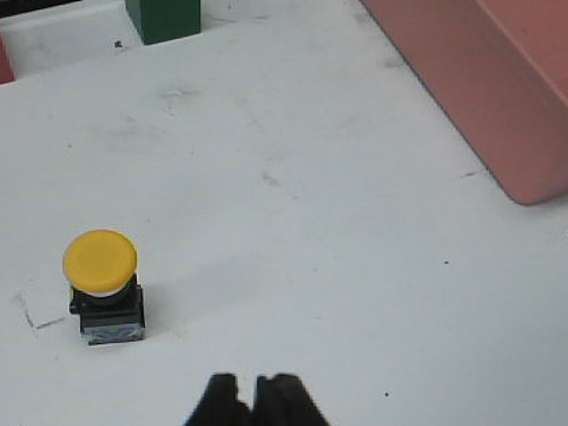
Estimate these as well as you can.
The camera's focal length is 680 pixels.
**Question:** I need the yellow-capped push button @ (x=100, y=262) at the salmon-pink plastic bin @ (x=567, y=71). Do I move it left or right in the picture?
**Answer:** right

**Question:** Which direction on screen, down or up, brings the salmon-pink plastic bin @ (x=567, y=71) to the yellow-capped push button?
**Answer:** down

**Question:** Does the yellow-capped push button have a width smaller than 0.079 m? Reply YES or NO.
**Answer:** YES

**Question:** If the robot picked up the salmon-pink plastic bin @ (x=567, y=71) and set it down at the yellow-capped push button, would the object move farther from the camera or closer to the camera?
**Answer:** closer

